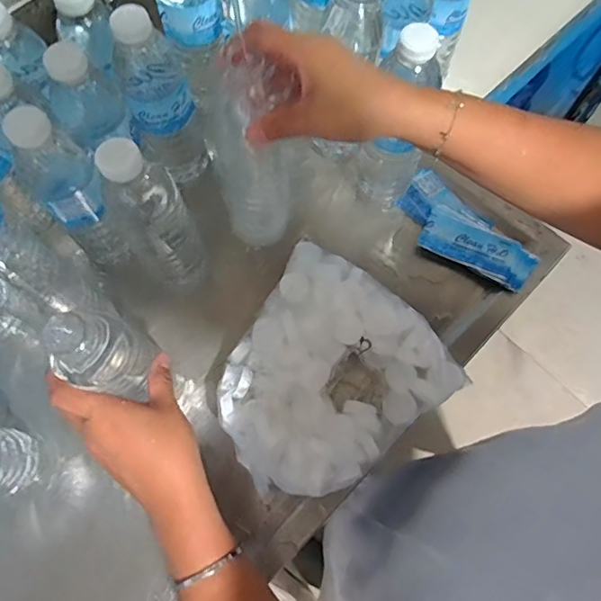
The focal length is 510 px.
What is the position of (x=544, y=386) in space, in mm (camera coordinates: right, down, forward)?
(658, 232, 1371)

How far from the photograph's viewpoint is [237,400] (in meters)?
0.47

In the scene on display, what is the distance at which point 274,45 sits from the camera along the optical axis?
0.35 m

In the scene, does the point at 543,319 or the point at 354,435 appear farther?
the point at 543,319

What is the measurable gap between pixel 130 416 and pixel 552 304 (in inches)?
52.21

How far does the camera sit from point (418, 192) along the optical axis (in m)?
0.59

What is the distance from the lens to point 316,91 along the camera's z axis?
35.9 cm

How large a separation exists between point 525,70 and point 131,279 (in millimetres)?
632

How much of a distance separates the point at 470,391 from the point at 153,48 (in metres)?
1.18

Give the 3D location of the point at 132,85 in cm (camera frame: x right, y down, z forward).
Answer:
(-15.0, -19.3, 45.5)

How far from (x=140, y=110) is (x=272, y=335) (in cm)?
24.2

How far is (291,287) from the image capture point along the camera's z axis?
0.51m

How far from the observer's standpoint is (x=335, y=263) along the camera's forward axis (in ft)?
1.72

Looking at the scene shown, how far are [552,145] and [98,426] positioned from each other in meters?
0.37

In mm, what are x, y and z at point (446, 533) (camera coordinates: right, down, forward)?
(99, 158, 344)

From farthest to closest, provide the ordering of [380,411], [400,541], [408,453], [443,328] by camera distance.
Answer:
[408,453], [443,328], [380,411], [400,541]

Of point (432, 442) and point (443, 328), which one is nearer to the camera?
point (443, 328)

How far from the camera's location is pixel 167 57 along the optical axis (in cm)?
44.8

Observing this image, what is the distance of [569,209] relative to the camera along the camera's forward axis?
36.2cm

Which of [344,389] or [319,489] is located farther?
[344,389]

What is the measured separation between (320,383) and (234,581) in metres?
0.19

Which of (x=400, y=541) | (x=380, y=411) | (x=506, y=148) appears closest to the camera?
(x=506, y=148)

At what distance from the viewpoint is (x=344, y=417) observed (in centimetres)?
46.8
